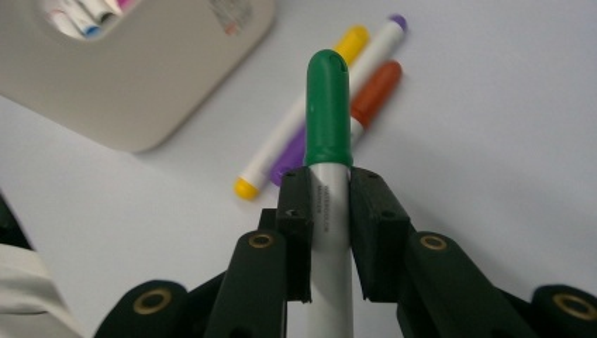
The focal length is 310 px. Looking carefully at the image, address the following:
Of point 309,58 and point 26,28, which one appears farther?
point 309,58

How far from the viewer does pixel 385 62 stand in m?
0.187

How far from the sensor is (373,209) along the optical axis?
7.5 centimetres

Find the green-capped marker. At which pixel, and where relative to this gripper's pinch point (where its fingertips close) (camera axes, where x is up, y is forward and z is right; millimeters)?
(328,141), offset (16, -7, 2)

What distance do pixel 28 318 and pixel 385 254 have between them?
35.3 cm

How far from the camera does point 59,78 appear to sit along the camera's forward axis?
0.476 ft

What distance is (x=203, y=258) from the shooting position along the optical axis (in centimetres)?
18.3

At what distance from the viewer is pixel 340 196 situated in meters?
0.095

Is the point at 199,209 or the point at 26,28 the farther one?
the point at 199,209

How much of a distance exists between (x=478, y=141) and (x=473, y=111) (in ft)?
0.062

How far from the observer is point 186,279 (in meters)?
0.180

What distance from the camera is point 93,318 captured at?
0.609ft

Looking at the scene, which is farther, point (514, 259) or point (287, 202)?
point (514, 259)

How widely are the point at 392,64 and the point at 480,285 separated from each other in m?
0.156

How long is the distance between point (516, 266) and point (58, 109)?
0.787 ft

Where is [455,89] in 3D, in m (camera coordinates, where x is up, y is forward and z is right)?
(0.048, 0.182, 0.094)

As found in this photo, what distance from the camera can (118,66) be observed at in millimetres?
160

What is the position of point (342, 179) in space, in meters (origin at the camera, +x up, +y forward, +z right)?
(-0.003, 0.099, 0.014)
